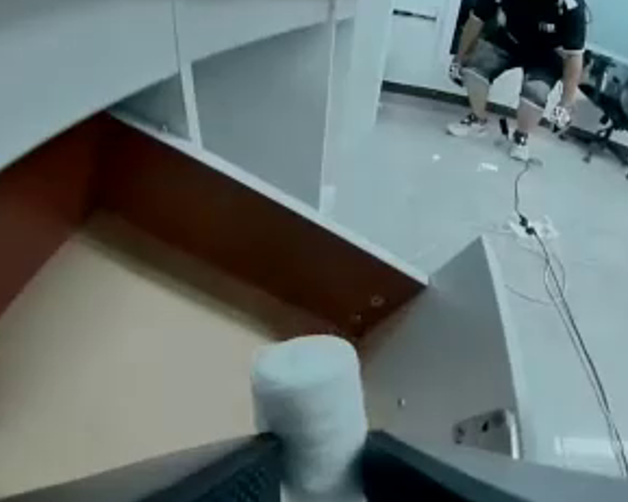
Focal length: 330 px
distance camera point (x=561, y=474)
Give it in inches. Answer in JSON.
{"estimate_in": 2.4}
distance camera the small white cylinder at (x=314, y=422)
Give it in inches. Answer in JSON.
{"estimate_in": 3.9}
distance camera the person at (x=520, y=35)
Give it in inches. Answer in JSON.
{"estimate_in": 54.4}
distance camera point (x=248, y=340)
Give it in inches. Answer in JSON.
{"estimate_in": 9.4}
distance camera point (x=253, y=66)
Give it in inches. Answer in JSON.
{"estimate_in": 25.4}
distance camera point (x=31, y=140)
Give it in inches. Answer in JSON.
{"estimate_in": 3.9}
